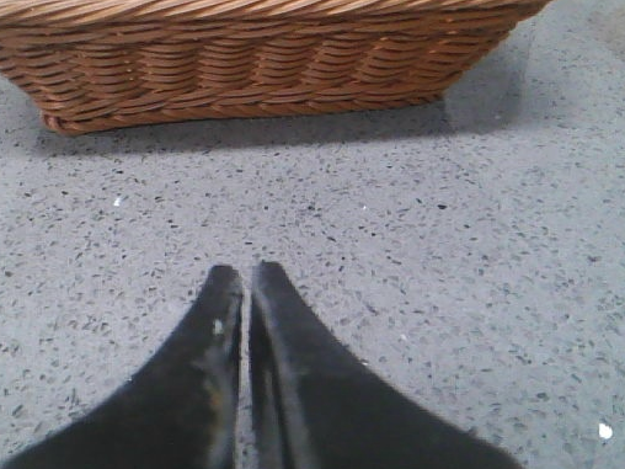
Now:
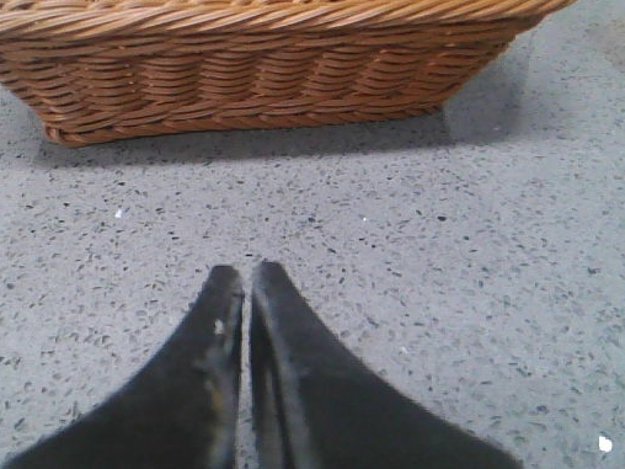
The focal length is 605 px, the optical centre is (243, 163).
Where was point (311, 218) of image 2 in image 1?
[311, 206]
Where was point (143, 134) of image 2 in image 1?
[141, 123]
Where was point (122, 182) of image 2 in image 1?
[121, 171]
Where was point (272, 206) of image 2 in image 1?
[271, 194]
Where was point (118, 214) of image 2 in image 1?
[117, 203]
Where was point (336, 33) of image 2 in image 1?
[336, 20]
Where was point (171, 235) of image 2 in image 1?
[170, 223]
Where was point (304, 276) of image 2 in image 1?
[303, 264]
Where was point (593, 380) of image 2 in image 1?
[593, 368]
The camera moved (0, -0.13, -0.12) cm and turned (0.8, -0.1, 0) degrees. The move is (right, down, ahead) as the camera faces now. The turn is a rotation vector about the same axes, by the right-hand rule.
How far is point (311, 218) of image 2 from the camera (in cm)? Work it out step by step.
In image 1: (311, 206)
Lens distortion: small
With the camera's turn undone = (311, 206) rotated by (-0.8, 0.1, 0) degrees = (312, 215)
Parallax in y = 215 - 218 = -3 px, too small to triangulate
Estimated depth ≈ 21.2 cm
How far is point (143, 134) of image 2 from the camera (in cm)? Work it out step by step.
In image 1: (141, 123)
Lens distortion: small
With the camera's turn undone = (141, 123) rotated by (-0.8, 0.1, 0) degrees = (142, 131)
Parallax in y = 131 - 134 = -3 px, too small to triangulate
Estimated depth ≈ 25.3 cm
